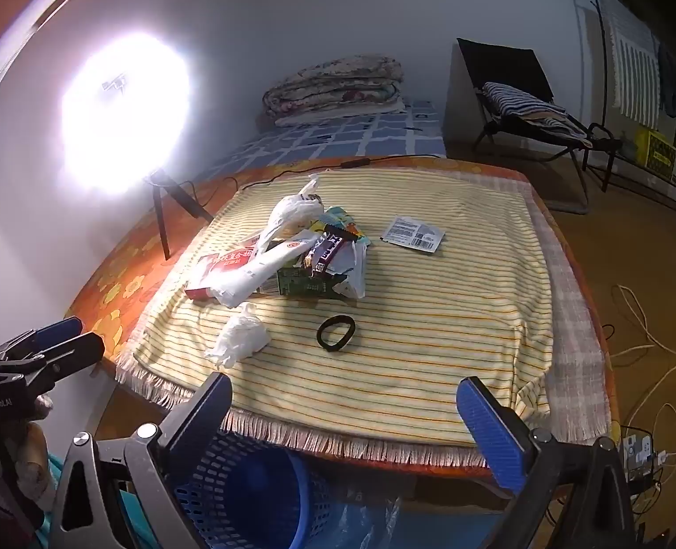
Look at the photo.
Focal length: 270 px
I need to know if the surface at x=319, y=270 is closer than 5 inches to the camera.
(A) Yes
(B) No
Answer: (B) No
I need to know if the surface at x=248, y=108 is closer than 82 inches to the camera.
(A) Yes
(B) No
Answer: (A) Yes
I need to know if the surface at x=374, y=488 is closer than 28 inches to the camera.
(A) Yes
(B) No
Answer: (A) Yes
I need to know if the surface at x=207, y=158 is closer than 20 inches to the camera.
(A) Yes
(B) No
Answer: (B) No
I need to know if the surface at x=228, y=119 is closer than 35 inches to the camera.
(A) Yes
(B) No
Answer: (B) No
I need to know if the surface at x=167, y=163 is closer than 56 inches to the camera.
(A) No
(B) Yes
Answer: (B) Yes
